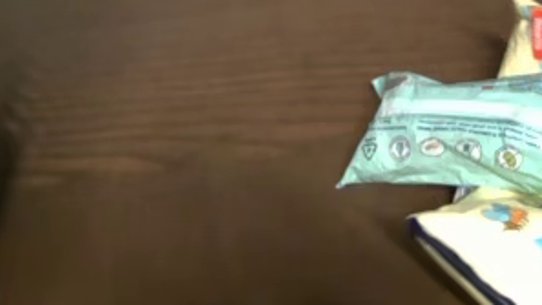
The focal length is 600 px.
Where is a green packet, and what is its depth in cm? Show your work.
Location: (488, 134)
Edges: (462, 186), (466, 83)
Span in pixels = √((466 - 462)² + (186 - 83)²) = 103 px
True span ≈ 5.2 cm
Depth = focal length × true span / span in pixels = 600 × 5.2 / 103 = 30.3 cm
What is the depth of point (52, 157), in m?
0.362
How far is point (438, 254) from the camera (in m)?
0.243
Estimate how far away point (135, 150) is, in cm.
36.1
